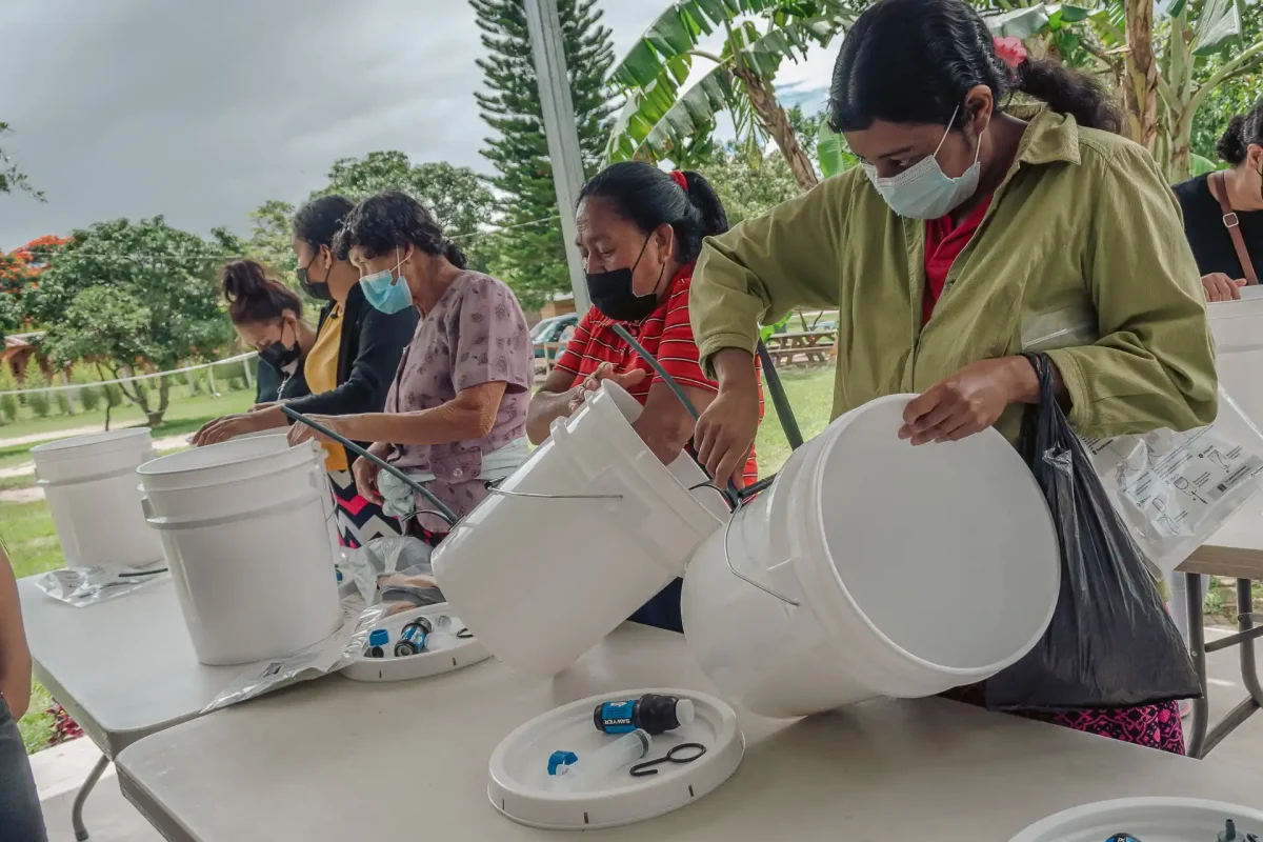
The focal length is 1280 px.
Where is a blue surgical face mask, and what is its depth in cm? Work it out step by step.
Position in the image: (927, 184)
Endpoints: (882, 197), (981, 171)
Apparent size = sqrt((981 - 882)**2 + (197 - 171)**2) = 102 px
Actual size ~ 12.8 cm
Depth = focal length * actual size / apparent size = 1280 * 12.8 / 102 = 160.6 cm
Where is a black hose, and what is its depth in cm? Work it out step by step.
Position in the image: (682, 399)
Endpoints: (615, 322), (739, 501)
Apparent size = sqrt((739 - 615)**2 + (501 - 322)**2) = 218 px
Actual size ~ 27.0 cm
Depth = focal length * actual size / apparent size = 1280 * 27.0 / 218 = 158.5 cm
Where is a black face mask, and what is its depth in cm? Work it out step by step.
Position in the image: (621, 293)
Endpoints: (587, 289), (657, 297)
Apparent size = sqrt((657 - 587)**2 + (297 - 289)**2) = 70 px
Actual size ~ 12.8 cm
Depth = focal length * actual size / apparent size = 1280 * 12.8 / 70 = 234.1 cm
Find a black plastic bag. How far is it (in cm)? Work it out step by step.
Position in the image: (1093, 595)
Endpoints: (1042, 355), (1113, 706)
Apparent size = sqrt((1113 - 1042)**2 + (706 - 355)**2) = 358 px
Actual size ~ 39.3 cm
Depth = focal length * actual size / apparent size = 1280 * 39.3 / 358 = 140.5 cm
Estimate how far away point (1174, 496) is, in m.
1.535
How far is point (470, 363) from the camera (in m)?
2.639
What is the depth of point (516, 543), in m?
1.567
